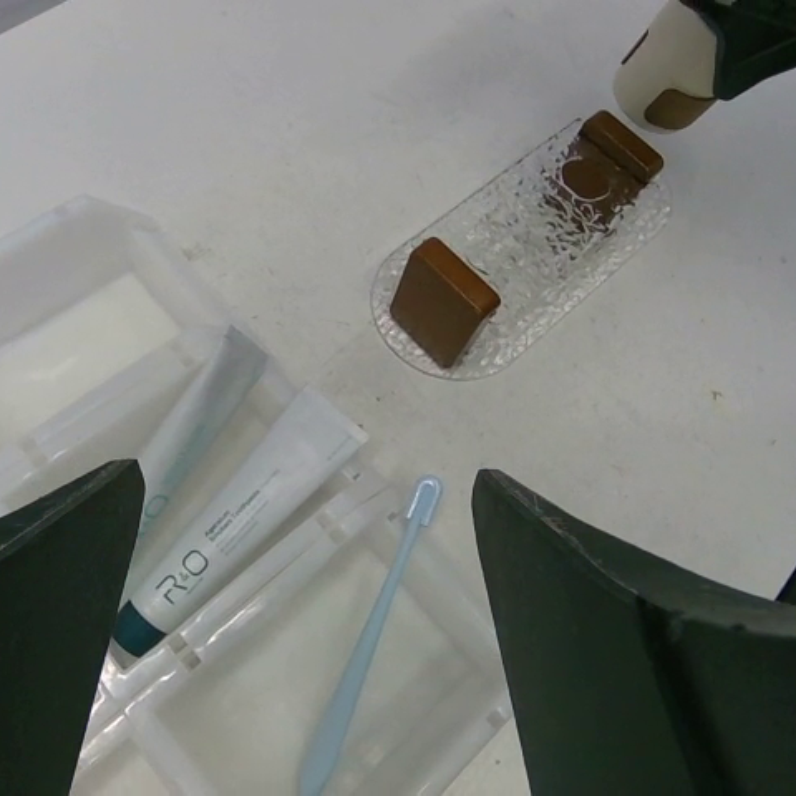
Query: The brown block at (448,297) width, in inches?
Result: About 2.3 inches across.
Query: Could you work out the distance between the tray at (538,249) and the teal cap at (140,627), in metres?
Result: About 0.381 metres apart.
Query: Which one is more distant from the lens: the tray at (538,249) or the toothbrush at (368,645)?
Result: The tray is deeper.
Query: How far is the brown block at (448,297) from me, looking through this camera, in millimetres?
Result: I'd say 387 millimetres.
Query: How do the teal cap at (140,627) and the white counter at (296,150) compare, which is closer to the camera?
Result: The teal cap is nearer the lens.
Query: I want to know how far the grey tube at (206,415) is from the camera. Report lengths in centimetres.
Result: 35.5 centimetres.
